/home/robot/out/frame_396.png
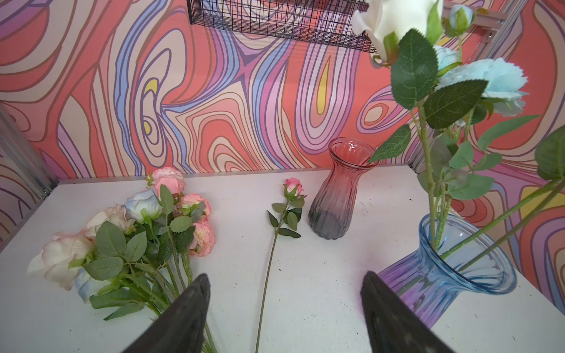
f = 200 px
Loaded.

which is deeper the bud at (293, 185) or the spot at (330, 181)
the bud at (293, 185)

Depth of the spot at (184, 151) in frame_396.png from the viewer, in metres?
about 0.581 m

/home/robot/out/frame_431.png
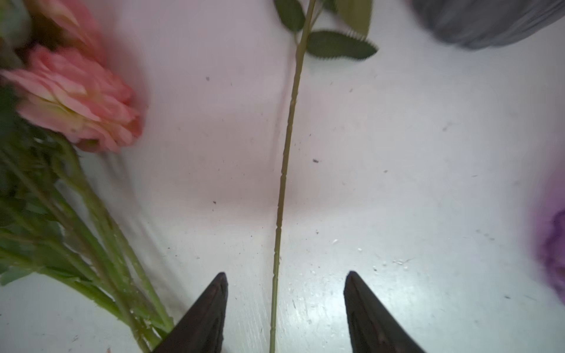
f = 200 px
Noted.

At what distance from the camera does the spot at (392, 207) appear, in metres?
about 0.156 m

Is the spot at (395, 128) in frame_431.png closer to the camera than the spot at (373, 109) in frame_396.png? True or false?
true

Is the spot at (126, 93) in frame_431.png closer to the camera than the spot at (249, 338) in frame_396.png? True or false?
true

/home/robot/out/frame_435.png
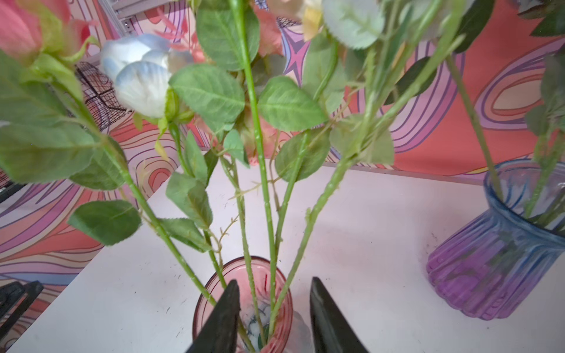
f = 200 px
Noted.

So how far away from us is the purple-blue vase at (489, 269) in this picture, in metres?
about 0.249 m

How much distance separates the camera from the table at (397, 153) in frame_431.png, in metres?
about 0.156 m

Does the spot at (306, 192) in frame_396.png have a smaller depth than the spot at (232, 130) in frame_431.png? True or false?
false

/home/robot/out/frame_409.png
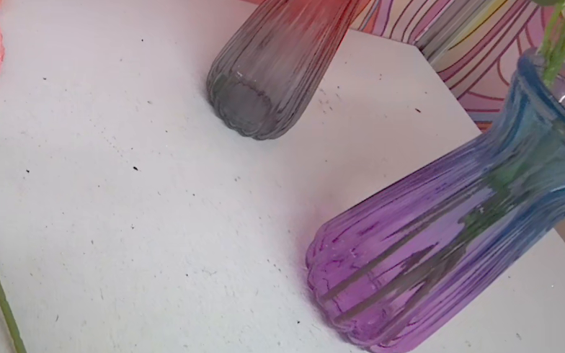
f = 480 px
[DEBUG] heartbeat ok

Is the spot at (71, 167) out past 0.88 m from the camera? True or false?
false

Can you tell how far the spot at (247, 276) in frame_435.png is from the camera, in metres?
about 0.226 m

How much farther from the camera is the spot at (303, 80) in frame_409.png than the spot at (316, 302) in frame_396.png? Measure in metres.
0.083 m

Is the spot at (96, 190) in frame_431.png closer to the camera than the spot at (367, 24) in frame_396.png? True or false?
false

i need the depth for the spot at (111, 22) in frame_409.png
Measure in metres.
about 0.484 m

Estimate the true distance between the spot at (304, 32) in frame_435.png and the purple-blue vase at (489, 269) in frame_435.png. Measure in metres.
about 0.345 m

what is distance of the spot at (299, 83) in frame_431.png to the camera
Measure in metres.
about 0.163 m

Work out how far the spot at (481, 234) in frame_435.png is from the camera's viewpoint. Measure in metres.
about 0.246 m

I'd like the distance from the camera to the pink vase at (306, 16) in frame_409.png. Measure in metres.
about 0.429 m

